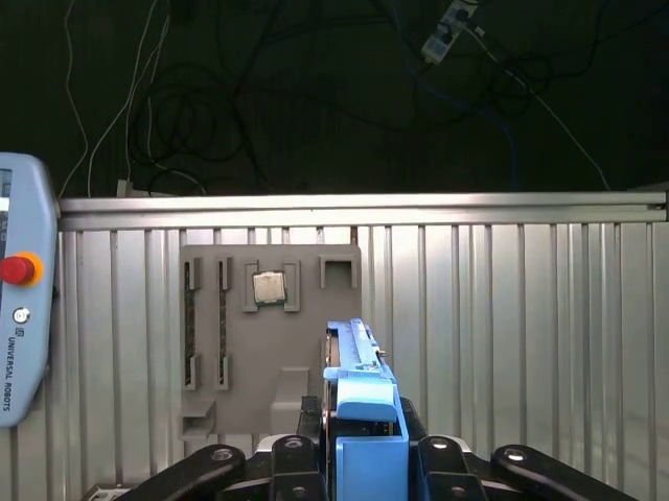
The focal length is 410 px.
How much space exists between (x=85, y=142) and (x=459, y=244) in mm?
1295

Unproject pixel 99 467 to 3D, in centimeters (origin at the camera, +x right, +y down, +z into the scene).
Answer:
(-27.5, 24.8, 47.8)

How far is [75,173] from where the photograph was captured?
1.30m

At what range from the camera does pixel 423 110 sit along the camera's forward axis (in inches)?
52.48

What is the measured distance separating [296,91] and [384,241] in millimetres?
990

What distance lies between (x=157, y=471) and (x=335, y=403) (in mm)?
444

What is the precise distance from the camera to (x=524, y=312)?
0.49 m

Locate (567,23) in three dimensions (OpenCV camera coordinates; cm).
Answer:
(76.3, -76.4, 134.2)

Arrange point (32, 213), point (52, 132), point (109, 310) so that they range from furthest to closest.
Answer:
1. point (52, 132)
2. point (109, 310)
3. point (32, 213)

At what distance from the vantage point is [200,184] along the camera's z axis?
4.306ft

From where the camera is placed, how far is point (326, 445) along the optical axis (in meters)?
0.13

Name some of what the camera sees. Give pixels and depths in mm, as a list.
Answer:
- processor chip [270,287]: 462 mm
- grey fixture plate [226,392]: 473 mm
- red button [17,268]: 421 mm

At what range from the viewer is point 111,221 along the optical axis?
0.48 meters

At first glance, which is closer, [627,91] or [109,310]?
[109,310]

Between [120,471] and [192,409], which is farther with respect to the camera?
[120,471]

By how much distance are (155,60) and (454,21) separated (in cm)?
96.9

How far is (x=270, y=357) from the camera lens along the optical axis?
1.555ft

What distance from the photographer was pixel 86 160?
1.30 m
